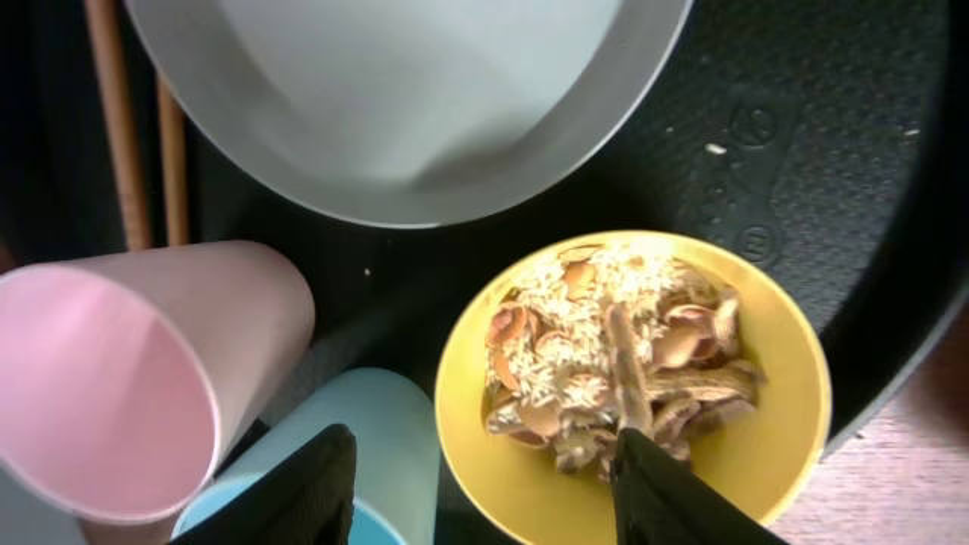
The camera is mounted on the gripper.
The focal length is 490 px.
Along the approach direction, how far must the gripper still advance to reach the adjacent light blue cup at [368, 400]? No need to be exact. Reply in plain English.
Ignoring sideways offset, the adjacent light blue cup at [368, 400] is ahead of the fingertips along the gripper's pointing direction by 7 centimeters.

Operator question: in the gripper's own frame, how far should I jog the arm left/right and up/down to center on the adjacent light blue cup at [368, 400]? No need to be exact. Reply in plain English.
To center the adjacent light blue cup at [368, 400] on the tool axis, the gripper moves 4 centimeters left and 5 centimeters down.

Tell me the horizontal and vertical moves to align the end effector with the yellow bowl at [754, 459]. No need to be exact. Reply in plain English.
For the TCP to aim directly at the yellow bowl, the required in-plane correction is 10 centimeters right and 6 centimeters down.

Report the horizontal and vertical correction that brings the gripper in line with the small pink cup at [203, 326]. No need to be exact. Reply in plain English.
The horizontal and vertical correction to target the small pink cup at [203, 326] is 7 centimeters left and 0 centimeters up.

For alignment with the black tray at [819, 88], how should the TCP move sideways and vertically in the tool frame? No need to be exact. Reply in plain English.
Aligning the claw with the black tray in the tool frame takes 11 centimeters right and 6 centimeters up.

